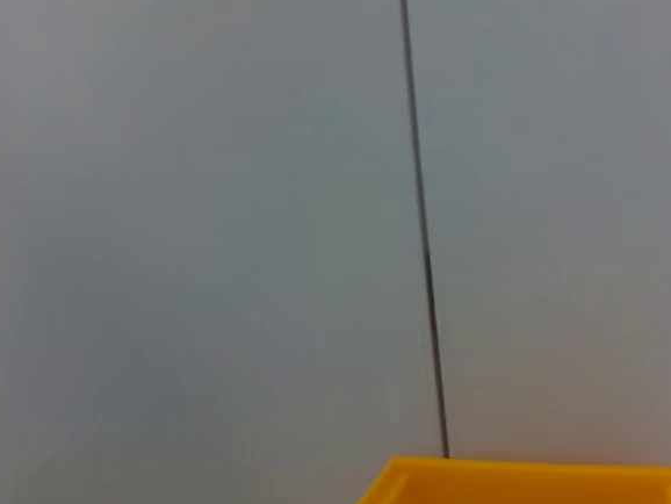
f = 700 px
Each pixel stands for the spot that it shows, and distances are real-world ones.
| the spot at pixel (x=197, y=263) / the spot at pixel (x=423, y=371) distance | 14.9 cm |
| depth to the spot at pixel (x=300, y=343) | 40.5 cm |
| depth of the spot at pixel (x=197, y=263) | 42.3 cm |
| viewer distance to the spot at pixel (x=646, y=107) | 32.4 cm |
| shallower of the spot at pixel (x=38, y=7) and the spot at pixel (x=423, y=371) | The spot at pixel (x=423, y=371) |
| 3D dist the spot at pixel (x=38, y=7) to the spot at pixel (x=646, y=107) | 35.6 cm |
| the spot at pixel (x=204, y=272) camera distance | 42.2 cm |
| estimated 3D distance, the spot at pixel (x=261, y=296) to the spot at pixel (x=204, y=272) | 4.0 cm |
